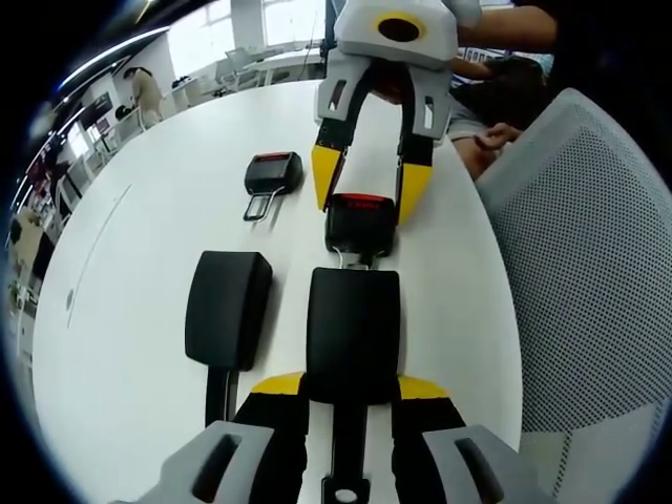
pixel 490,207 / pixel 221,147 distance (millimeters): 369
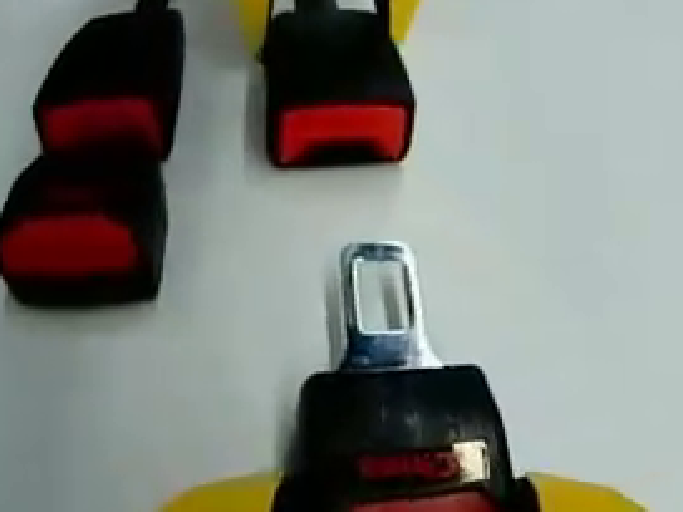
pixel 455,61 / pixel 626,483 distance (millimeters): 194
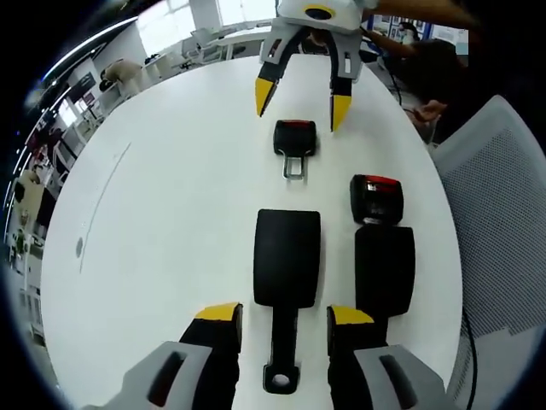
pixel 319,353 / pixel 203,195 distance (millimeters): 197
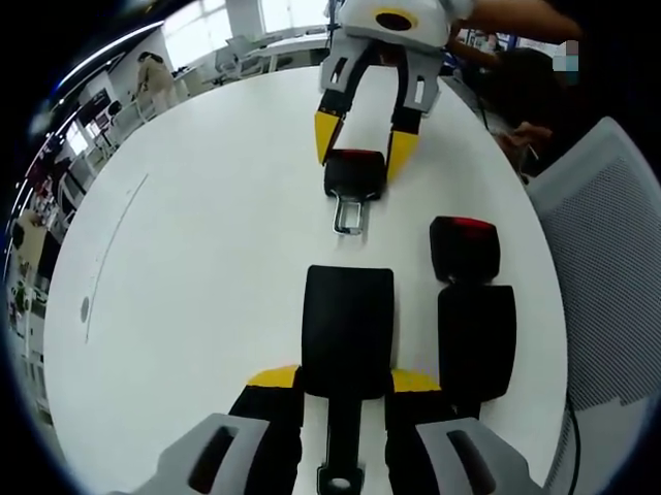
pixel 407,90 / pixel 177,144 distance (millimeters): 369
